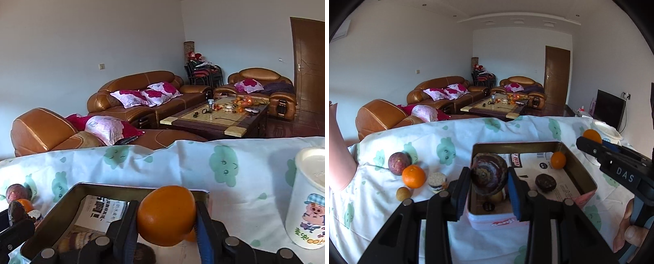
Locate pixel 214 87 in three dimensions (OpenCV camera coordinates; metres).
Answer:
(1.105, -0.982, 3.858)

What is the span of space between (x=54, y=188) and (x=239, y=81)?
3822 mm

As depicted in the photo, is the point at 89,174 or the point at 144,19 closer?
the point at 89,174

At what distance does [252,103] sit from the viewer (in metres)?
1.902

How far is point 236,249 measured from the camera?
0.062m

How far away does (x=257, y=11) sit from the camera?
3090 millimetres

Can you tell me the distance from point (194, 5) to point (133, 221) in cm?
504.8

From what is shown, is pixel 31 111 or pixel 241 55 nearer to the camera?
pixel 31 111

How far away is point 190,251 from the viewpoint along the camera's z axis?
0.577 ft

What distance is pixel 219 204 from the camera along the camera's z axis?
0.240 meters

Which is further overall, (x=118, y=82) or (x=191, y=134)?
(x=118, y=82)

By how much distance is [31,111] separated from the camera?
1239mm

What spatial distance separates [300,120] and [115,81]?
3.292 meters

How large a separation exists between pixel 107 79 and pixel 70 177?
111.60 inches

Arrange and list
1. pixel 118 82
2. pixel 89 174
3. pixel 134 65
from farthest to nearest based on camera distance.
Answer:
pixel 134 65, pixel 118 82, pixel 89 174

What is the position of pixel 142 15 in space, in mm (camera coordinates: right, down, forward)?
(-393, -2375, 3218)

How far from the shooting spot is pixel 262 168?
244 mm

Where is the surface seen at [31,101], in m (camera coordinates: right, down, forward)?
(-1.683, -0.451, 1.950)

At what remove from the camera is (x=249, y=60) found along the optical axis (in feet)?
11.951

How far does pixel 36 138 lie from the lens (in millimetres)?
1047

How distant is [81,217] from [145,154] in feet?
0.475

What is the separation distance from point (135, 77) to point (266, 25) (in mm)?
3087

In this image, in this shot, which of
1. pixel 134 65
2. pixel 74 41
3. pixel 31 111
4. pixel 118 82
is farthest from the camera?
pixel 134 65
